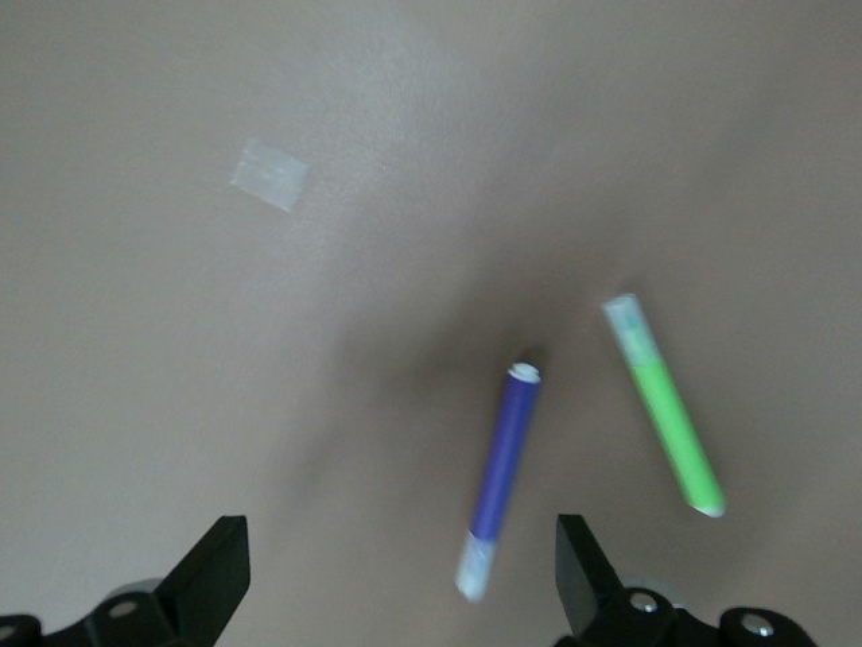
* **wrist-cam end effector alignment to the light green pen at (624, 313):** 0.104 m right, 0.062 m up.
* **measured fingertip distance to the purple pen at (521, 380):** 0.114 m.
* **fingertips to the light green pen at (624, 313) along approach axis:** 0.102 m.
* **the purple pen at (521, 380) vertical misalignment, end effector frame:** 0.029 m up.
